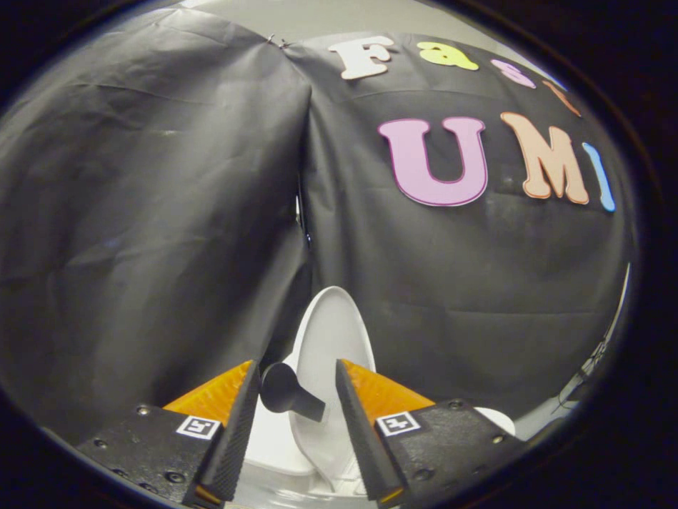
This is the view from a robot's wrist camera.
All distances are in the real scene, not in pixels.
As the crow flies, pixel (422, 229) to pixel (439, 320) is twenty-eight centimetres.
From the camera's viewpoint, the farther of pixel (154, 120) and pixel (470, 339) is pixel (470, 339).
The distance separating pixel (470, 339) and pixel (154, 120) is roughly ninety-eight centimetres.
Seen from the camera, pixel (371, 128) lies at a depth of sixty-two centimetres.
